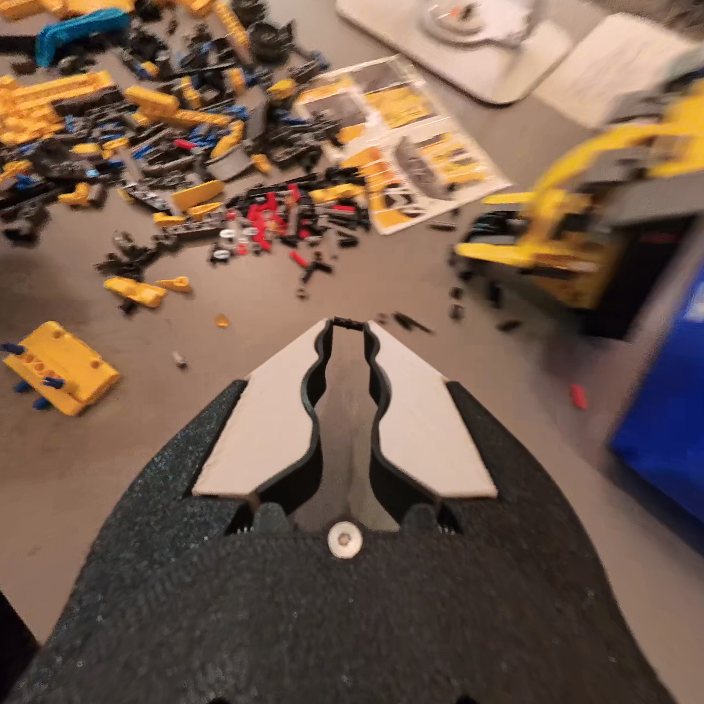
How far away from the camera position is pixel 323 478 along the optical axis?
0.173 m

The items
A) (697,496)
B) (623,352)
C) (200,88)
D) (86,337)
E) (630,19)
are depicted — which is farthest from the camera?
(630,19)

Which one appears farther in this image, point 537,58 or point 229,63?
point 537,58

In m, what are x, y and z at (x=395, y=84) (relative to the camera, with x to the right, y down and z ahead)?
(0.043, -0.262, 0.290)

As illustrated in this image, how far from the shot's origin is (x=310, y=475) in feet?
0.233

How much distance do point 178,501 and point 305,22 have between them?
1.481ft

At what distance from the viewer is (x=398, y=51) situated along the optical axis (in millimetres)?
308

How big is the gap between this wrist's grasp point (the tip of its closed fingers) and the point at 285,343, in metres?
0.064

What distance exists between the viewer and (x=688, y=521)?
18.1cm

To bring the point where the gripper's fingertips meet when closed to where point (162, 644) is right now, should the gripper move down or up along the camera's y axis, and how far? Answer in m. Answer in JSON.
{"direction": "down", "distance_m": 0.055}

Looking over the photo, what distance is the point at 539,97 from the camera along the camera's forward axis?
0.301 metres

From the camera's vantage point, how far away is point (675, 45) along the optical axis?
344 millimetres

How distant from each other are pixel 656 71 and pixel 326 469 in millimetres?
540

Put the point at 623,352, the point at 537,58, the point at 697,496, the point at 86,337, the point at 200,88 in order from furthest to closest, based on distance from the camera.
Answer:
the point at 537,58
the point at 200,88
the point at 623,352
the point at 86,337
the point at 697,496

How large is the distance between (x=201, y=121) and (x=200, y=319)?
0.579ft

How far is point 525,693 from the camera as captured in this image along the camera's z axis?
0.037 metres

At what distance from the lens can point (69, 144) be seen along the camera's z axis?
0.231 meters

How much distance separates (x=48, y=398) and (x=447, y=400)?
215 mm

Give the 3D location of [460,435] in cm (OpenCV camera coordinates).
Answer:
(2.8, 2.2, 7.7)

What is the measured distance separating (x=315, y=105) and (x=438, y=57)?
0.147 metres

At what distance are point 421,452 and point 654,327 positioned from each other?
0.264 m

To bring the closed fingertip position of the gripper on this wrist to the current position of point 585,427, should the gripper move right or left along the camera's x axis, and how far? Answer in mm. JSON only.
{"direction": "right", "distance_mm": 154}

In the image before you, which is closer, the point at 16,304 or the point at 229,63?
the point at 16,304

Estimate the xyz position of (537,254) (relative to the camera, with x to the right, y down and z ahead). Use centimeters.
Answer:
(11.3, -5.9, 18.0)

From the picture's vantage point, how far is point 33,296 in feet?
0.633

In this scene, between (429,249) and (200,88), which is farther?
(200,88)

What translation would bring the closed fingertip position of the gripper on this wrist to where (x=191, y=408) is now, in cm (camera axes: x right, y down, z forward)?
(-9.7, 4.9, 2.6)
